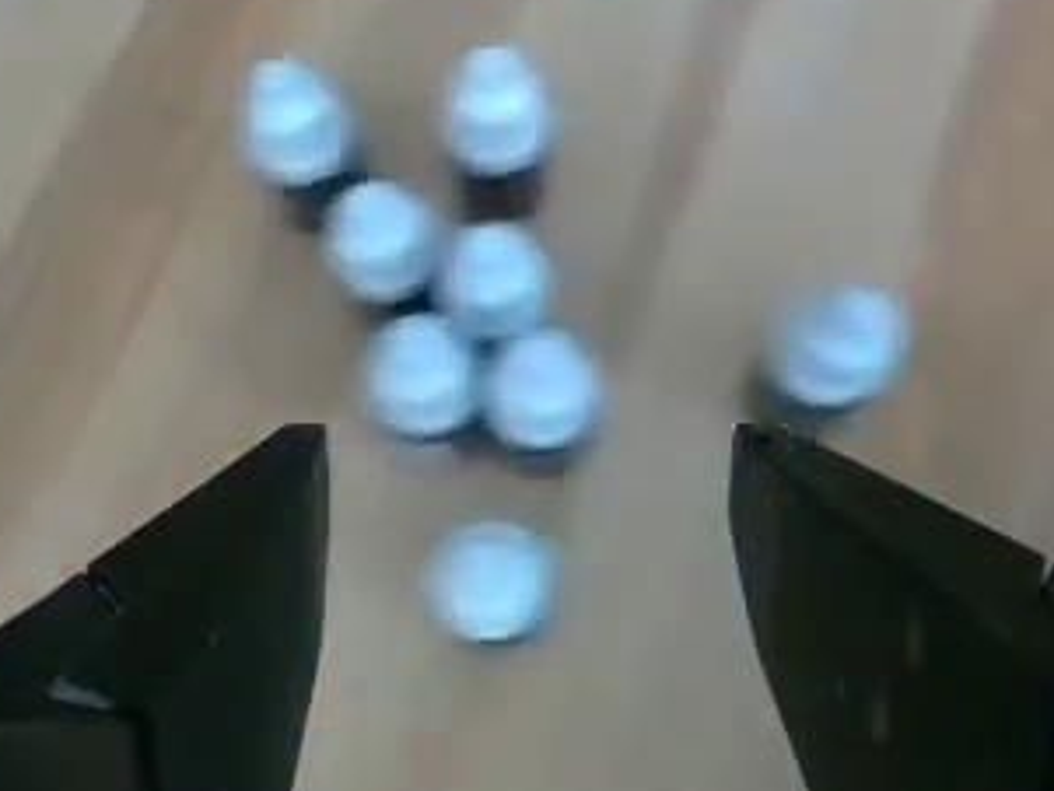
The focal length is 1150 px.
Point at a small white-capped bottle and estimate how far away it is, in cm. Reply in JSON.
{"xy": [299, 127], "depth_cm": 19.4}
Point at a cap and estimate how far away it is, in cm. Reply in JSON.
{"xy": [502, 120], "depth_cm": 19.1}
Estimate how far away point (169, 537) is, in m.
0.080
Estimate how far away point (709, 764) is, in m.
0.190
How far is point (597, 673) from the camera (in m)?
0.196
